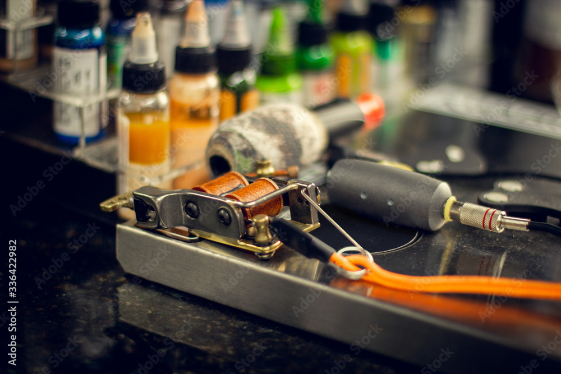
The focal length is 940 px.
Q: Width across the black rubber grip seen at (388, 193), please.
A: 33 mm
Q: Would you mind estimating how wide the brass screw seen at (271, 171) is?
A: 10 mm
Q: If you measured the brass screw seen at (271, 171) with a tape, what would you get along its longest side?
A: 31 mm
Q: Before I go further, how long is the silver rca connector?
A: 50 mm
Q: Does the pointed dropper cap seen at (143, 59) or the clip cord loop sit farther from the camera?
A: the pointed dropper cap
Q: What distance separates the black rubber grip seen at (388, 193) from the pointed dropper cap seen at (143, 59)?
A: 180 mm
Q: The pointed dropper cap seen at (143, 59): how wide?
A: 24 mm
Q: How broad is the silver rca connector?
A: 13 mm
